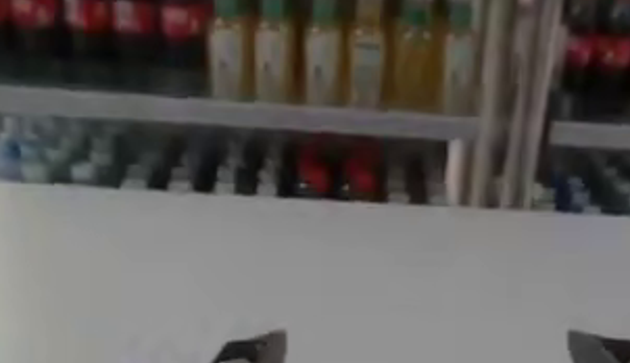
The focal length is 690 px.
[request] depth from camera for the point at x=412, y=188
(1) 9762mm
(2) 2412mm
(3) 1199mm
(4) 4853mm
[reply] 3
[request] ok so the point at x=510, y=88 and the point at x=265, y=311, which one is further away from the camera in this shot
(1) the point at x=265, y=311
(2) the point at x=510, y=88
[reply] 2
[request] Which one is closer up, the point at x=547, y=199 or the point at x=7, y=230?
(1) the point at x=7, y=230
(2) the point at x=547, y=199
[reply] 1
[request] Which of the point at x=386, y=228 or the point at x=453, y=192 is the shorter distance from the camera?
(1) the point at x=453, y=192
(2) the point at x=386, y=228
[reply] 2
